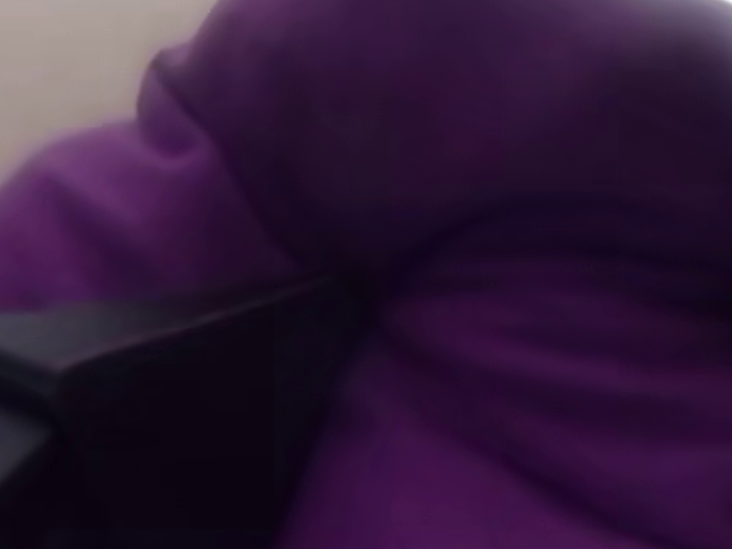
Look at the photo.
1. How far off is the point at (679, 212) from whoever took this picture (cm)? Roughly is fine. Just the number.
8
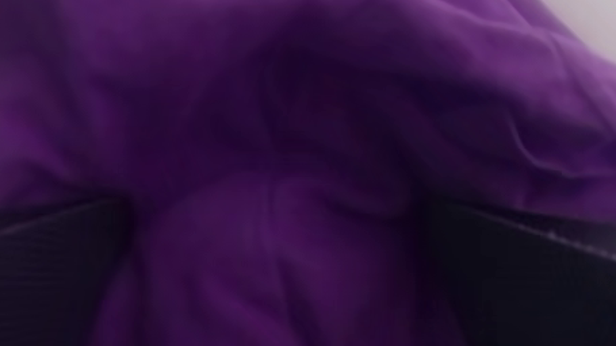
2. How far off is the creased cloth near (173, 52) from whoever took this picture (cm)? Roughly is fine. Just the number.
9
